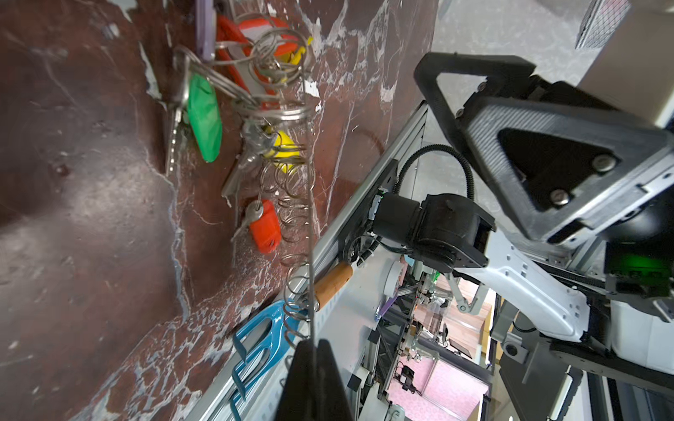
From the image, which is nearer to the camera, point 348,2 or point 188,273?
point 188,273

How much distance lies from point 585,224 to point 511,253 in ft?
0.809

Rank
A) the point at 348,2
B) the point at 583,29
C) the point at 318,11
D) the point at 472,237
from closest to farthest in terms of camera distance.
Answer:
1. the point at 318,11
2. the point at 348,2
3. the point at 472,237
4. the point at 583,29

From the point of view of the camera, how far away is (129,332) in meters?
0.131

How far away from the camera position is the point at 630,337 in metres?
0.350

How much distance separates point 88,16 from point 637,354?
547 millimetres

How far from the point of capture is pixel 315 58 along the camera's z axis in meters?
0.202

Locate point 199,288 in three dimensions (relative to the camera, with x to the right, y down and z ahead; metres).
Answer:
(-0.083, 0.044, 0.165)

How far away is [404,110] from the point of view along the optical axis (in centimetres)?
46.8

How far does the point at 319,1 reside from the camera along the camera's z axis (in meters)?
0.188

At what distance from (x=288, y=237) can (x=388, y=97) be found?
23.6cm

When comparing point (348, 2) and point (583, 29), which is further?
point (583, 29)

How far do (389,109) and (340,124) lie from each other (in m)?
0.157

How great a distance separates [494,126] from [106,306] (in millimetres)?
187

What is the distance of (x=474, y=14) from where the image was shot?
503 mm

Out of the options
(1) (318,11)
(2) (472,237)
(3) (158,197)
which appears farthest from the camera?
(2) (472,237)

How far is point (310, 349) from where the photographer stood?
0.087m

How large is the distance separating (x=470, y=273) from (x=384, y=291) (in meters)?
0.432

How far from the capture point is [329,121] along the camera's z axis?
0.819ft

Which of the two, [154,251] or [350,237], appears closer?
[154,251]

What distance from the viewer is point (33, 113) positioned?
0.078m

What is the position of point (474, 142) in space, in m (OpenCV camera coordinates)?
(0.062, -0.030, 0.134)

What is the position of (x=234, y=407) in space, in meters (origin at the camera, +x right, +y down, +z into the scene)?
(-0.083, 0.147, 0.227)
